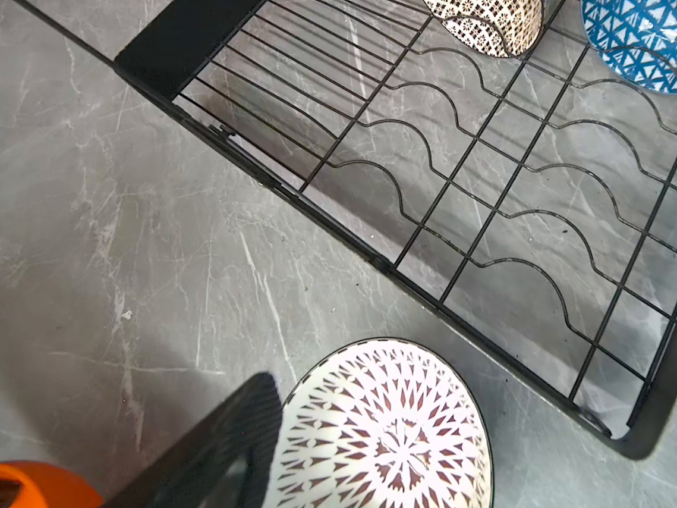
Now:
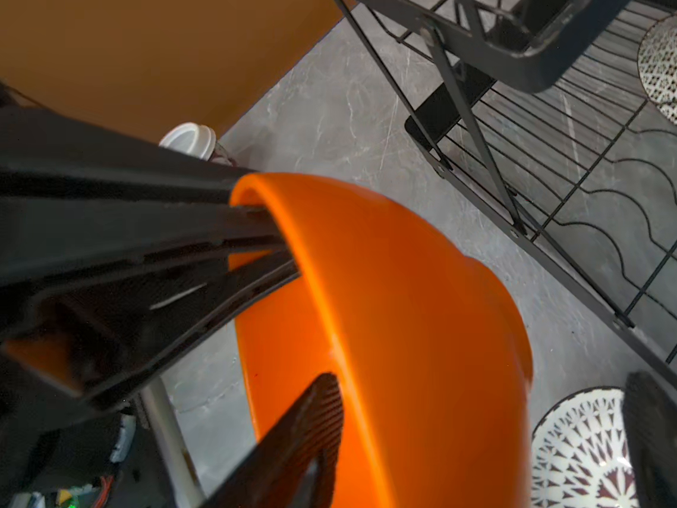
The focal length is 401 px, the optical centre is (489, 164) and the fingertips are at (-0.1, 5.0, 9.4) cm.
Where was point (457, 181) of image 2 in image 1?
[208, 133]
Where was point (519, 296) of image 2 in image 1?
[297, 257]
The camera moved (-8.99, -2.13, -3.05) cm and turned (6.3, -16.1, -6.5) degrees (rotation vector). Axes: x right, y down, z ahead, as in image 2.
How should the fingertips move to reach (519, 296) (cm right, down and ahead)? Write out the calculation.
Match in image 1: (297, 257)
Lens distortion: small
Corrected for the turn = (297, 257) rotated by (-6.3, 16.1, 6.5) degrees = (408, 279)
Disparity in x = 408 - 519 = -111 px
Pixels from centre = 408 - 489 = -81 px
Depth = (focal length * move right - pixels from centre * move ahead) / disparity = (401 * (-8.99) - (-81) * (-3.05)) / (-111) = (-3604.99 - 247.05) / (-111) = -3852.04 / (-111) = 34.7 cm
Right of the camera ~ 2.6 cm
Down from the camera ~ 10.7 cm
From the fingertips = (right, down, depth) - fingertips = (2.6, 10.7, 34.7) - (-0.1, 5.0, 9.4) = (2.7, 5.7, 25.3) cm
Would the fingertips close on that exact spot? no
